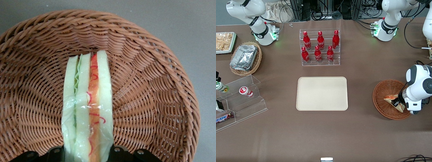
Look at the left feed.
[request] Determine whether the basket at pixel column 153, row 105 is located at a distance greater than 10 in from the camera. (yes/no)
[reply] No.
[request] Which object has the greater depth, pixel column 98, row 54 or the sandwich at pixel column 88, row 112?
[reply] pixel column 98, row 54
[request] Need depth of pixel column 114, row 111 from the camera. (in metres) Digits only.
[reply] 0.211
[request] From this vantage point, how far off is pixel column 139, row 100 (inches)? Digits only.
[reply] 8.2
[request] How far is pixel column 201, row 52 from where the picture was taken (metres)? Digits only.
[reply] 0.211
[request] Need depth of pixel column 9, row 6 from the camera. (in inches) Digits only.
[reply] 8.0
